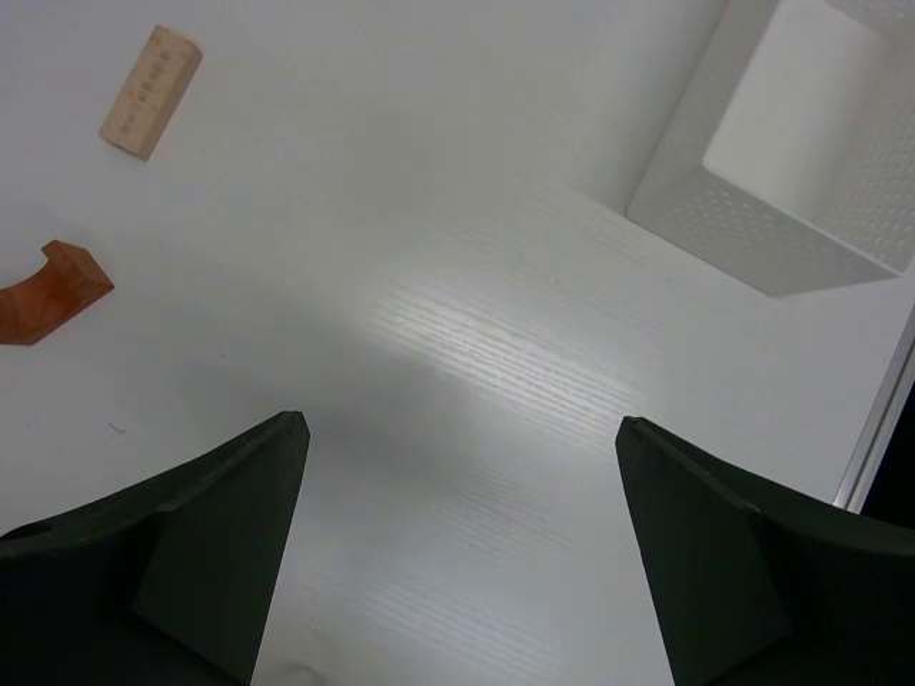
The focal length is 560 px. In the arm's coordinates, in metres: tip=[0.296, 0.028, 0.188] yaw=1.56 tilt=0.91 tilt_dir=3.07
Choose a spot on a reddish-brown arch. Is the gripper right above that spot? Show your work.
Reddish-brown arch: pixel (72, 282)
Spot straight below the gripper: (433, 401)
Gap right in the picture ~ -0.201 m
Gap up in the picture ~ 0.068 m
Picture right, in the arm's axes = (cos(yaw), sin(yaw)) = (cos(1.56), sin(1.56)) = (0.011, 1.000)
Picture up, in the arm's axes = (-sin(yaw), cos(yaw)) = (-1.000, 0.011)
Move = gap right * picture right + gap up * picture up = -0.201 * (0.011, 1.000) + 0.068 * (-1.000, 0.011) = (-0.070, -0.200) m
Target = tip + move = (0.296, 0.028) + (-0.070, -0.200) = (0.226, -0.172) m
Length of the move = sqrt((-0.070)**2 + (-0.200)**2) = 0.212 m
Lined up (within 0.02 m)? 0.212 >= 0.02, so no
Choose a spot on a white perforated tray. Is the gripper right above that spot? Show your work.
White perforated tray: pixel (779, 177)
Spot straight below the gripper: (433, 401)
Gap right in the picture ~ 0.233 m
Gap up in the picture ~ 0.148 m
Picture right, in the arm's axes = (cos(yaw), sin(yaw)) = (cos(1.56), sin(1.56)) = (0.011, 1.000)
Picture up, in the arm's axes = (-sin(yaw), cos(yaw)) = (-1.000, 0.011)
Move = gap right * picture right + gap up * picture up = 0.233 * (0.011, 1.000) + 0.148 * (-1.000, 0.011) = (-0.145, 0.235) m
Target = tip + move = (0.296, 0.028) + (-0.145, 0.235) = (0.151, 0.263) m
Length of the move = sqrt((-0.145)**2 + 0.235**2) = 0.276 m
Lined up (within 0.02 m)? 0.276 >= 0.02, so no
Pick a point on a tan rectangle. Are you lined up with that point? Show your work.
Tan rectangle: pixel (163, 70)
Spot straight below the gripper: (433, 401)
Gap right in the picture ~ -0.159 m
Gap up in the picture ~ 0.196 m
Picture right, in the arm's axes = (cos(yaw), sin(yaw)) = (cos(1.56), sin(1.56)) = (0.011, 1.000)
Picture up, in the arm's axes = (-sin(yaw), cos(yaw)) = (-1.000, 0.011)
Move = gap right * picture right + gap up * picture up = -0.159 * (0.011, 1.000) + 0.196 * (-1.000, 0.011) = (-0.198, -0.157) m
Target = tip + move = (0.296, 0.028) + (-0.198, -0.157) = (0.098, -0.129) m
Length of the move = sqrt((-0.198)**2 + (-0.157)**2) = 0.253 m
Lined up (within 0.02 m)? 0.253 >= 0.02, so no
